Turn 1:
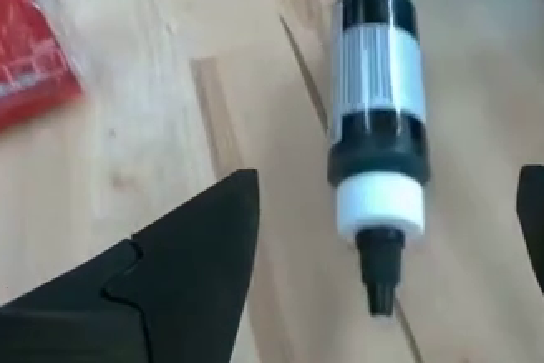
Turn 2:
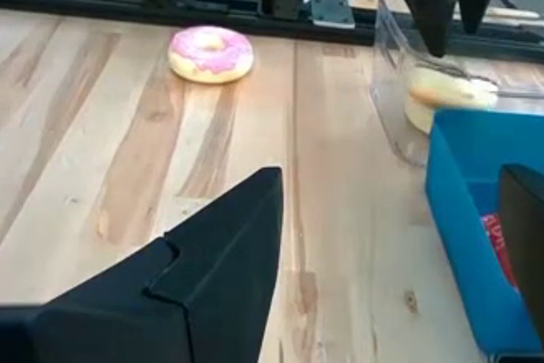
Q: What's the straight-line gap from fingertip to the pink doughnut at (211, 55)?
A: Roughly 448 millimetres.
